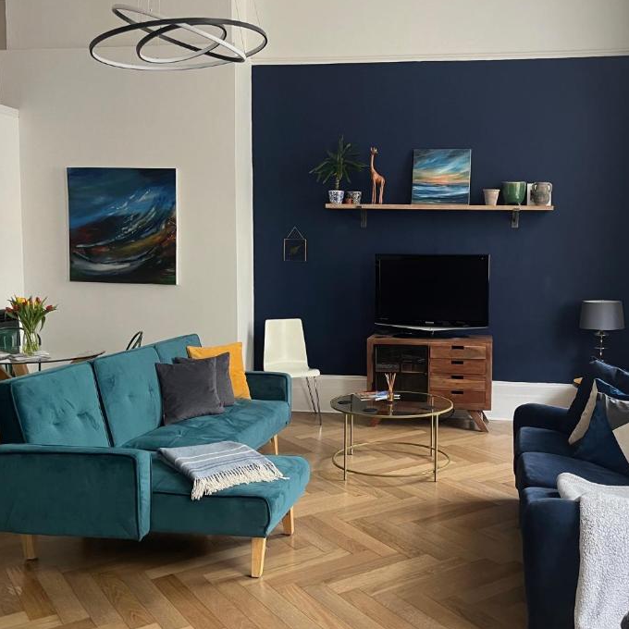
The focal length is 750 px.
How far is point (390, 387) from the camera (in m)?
4.871
